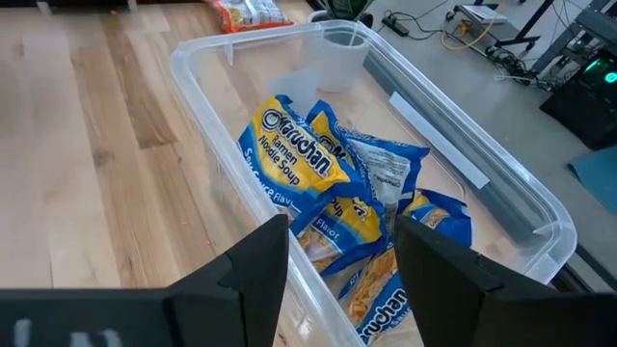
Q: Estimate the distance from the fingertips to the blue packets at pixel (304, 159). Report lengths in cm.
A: The fingertips are 14.5 cm from the blue packets at pixel (304, 159).
